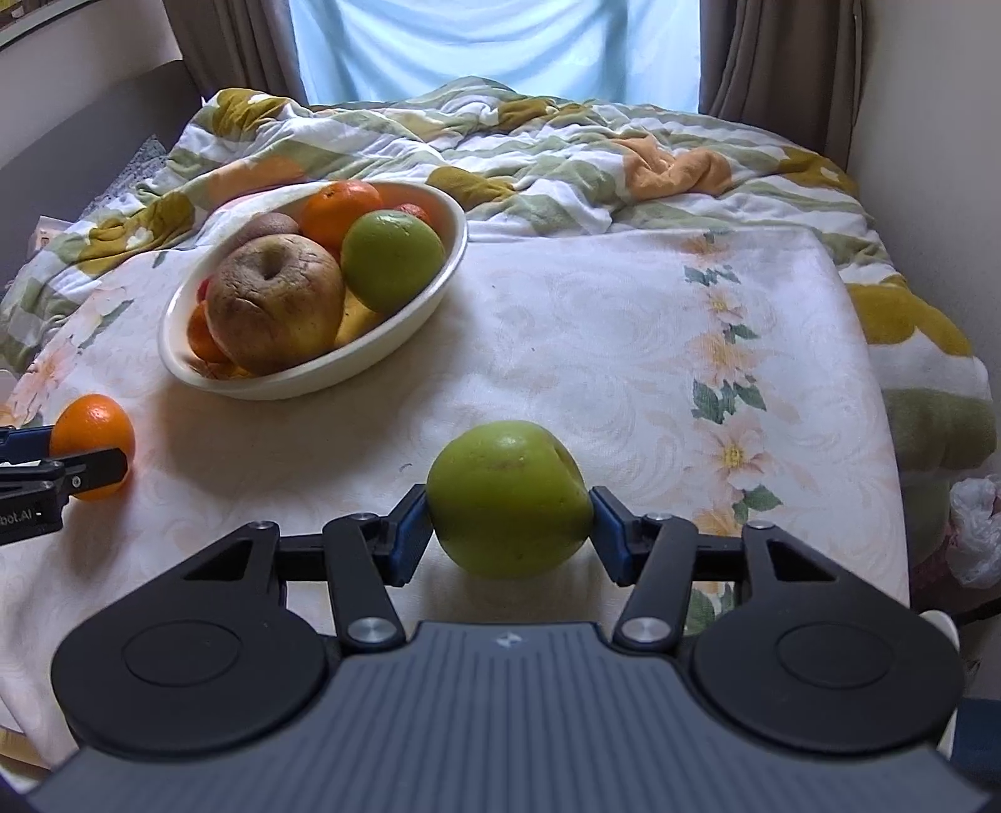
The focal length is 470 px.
If a robot mixed up left and right and fetched what it thought was the left one of the green apple seen at (508, 503) and the orange-coloured fruit seen at (338, 204) in this image, which would it bring, the green apple seen at (508, 503) or the orange-coloured fruit seen at (338, 204)? -> the green apple
Pulled directly away from the camera, would the large brownish apple seen at (276, 294) lead the way ahead of the green apple seen at (508, 503)? -> yes
If a cursor that belongs on the large brownish apple seen at (276, 294) sat on the green apple seen at (508, 503) instead, which way would it be off, right or left? -> right
